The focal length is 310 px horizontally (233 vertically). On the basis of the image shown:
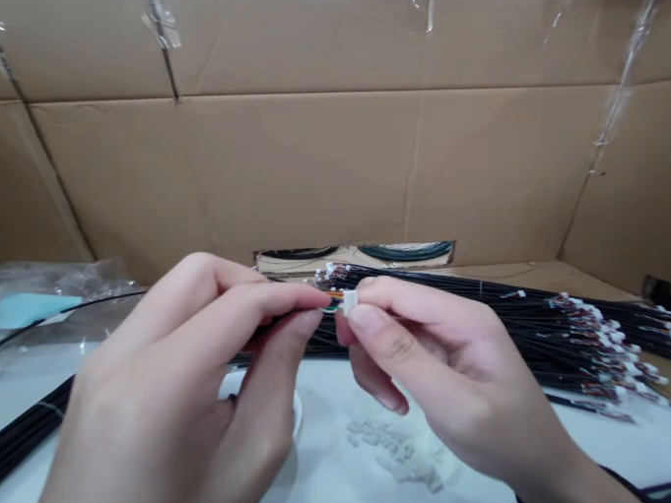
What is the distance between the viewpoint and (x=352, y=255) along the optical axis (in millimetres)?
742

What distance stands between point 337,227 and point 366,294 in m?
0.465

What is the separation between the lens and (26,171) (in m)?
0.464

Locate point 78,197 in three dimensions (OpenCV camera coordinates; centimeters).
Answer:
(-43.7, -12.0, 49.5)

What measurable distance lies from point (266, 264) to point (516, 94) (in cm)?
61.2

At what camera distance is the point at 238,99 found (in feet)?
1.424

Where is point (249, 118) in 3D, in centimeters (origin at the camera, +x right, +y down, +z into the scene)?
(-13.5, -27.7, 45.4)

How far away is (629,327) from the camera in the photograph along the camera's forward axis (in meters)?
0.457

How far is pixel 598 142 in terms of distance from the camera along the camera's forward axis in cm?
54.7

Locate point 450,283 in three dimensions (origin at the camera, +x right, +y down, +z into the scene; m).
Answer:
(0.195, 0.070, 0.554)

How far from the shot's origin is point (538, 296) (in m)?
0.507

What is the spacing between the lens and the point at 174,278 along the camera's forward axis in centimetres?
10.2

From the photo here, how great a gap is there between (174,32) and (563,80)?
595mm

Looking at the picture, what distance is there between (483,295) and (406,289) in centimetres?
44.5

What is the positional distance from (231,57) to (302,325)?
50.1cm

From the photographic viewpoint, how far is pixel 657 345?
0.442m

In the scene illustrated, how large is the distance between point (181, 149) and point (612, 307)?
71.7cm

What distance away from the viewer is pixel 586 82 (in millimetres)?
487
